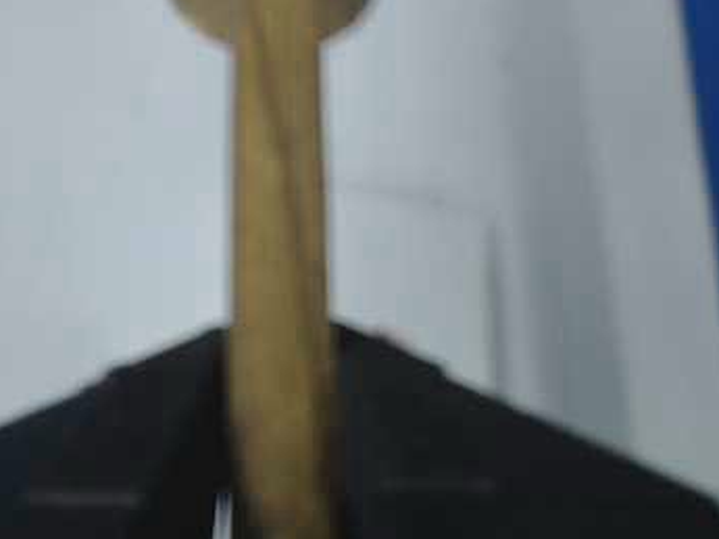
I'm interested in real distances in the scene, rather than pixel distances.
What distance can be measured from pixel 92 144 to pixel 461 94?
0.359 feet

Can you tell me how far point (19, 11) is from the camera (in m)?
0.359

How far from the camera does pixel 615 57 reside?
417 millimetres

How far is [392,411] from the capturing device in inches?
3.88

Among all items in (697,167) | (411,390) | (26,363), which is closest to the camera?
(411,390)

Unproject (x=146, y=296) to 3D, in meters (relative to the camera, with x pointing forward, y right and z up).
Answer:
(0.330, -0.052, -0.007)

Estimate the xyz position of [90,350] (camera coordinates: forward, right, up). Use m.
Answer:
(0.319, -0.064, -0.019)

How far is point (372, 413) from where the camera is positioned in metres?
0.099

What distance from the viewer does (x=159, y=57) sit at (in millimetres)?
366

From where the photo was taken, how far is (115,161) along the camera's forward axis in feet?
1.135

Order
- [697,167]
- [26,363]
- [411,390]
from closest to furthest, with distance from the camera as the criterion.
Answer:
1. [411,390]
2. [26,363]
3. [697,167]

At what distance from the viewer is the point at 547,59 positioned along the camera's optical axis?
40.8 cm

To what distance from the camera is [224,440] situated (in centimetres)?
12.8

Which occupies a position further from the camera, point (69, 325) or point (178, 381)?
point (69, 325)

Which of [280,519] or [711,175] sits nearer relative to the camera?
[280,519]

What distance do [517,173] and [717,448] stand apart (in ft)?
0.302

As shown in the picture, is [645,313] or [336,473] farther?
[645,313]

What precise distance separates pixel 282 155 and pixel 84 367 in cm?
19.9

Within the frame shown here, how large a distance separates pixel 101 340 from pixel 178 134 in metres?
0.064

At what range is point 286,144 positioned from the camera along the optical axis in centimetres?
13.0

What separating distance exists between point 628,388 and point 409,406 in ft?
0.889

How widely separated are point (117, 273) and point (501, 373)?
0.101 m

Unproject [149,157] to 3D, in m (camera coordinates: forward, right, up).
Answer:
(0.349, -0.055, 0.029)
